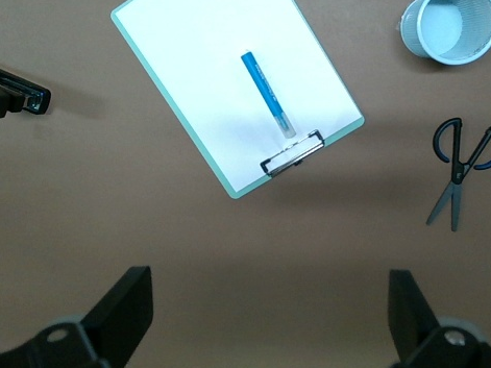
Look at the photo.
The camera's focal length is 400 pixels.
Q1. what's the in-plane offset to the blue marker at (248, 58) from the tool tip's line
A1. 5.4cm left, then 11.4cm up

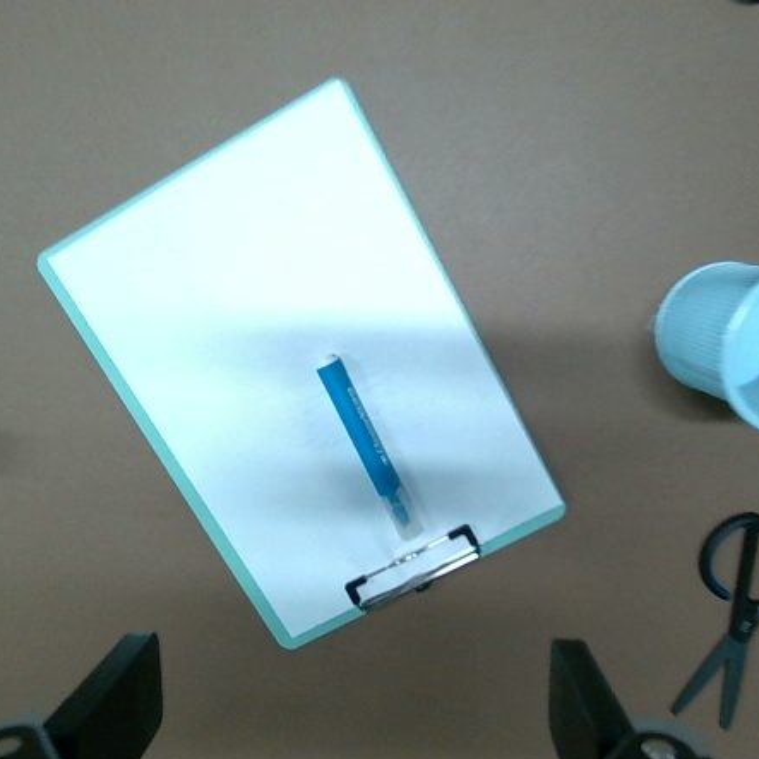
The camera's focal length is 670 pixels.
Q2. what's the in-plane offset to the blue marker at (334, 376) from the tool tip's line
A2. 3.0cm left, then 5.4cm up

